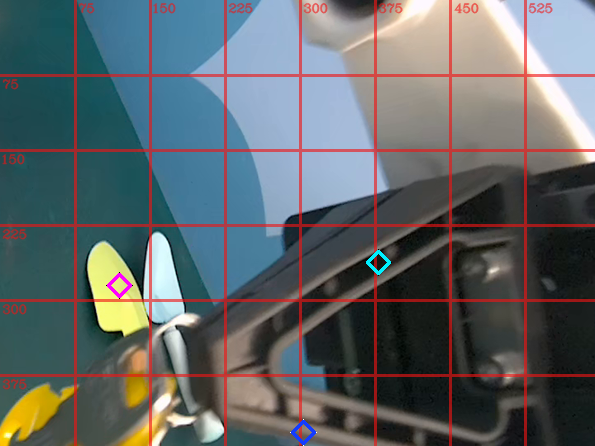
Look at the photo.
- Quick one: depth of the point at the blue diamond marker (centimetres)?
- roughly 11.1 cm
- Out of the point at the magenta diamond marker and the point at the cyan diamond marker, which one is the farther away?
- the point at the magenta diamond marker
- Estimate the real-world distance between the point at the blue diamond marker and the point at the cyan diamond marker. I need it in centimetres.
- roughly 3.8 cm
